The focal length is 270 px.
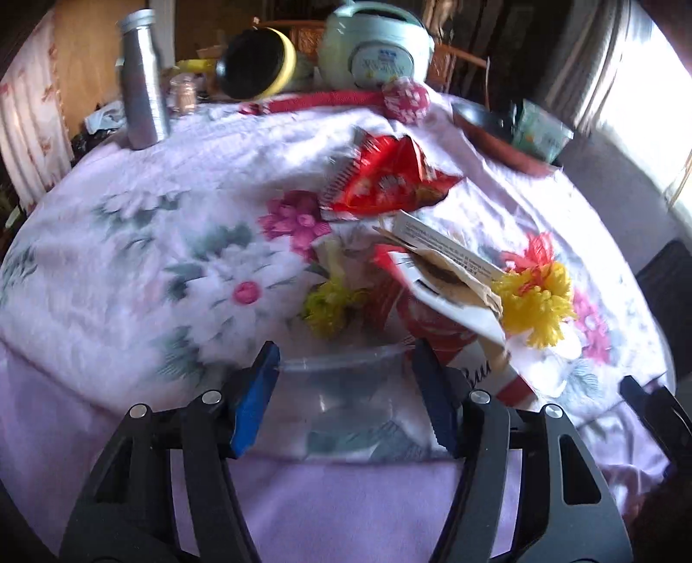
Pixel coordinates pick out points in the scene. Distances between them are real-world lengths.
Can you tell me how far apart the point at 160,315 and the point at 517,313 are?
201 mm

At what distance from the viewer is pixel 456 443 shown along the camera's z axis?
6.2 cm

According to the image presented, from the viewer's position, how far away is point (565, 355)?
158mm

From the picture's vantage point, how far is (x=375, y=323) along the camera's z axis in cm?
15.2

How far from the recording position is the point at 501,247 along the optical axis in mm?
221

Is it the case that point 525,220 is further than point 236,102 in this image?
No

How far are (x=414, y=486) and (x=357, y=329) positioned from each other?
0.10 meters

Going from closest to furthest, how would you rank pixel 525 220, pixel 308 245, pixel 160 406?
pixel 160 406 < pixel 308 245 < pixel 525 220

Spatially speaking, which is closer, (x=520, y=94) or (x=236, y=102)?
(x=236, y=102)

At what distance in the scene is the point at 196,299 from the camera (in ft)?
0.47

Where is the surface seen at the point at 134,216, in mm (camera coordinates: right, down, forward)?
(-187, -55, 176)

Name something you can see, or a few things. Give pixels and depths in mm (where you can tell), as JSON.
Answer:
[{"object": "clear plastic cup", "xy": [342, 390]}, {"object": "yellow-rimmed black disc", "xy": [260, 65], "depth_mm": 339}, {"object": "steel bottle", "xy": [141, 82]}, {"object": "red patterned ball", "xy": [405, 100], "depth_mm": 335}, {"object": "white carton", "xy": [437, 282], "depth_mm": 110}, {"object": "pale green rice cooker", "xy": [376, 43]}]

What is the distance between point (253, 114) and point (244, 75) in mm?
124

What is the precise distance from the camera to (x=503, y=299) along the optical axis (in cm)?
11.9

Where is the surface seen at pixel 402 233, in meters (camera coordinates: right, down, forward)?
(0.032, -0.026, 0.151)

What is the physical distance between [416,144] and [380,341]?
145mm

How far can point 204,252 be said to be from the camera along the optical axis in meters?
0.17

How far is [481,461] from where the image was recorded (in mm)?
47
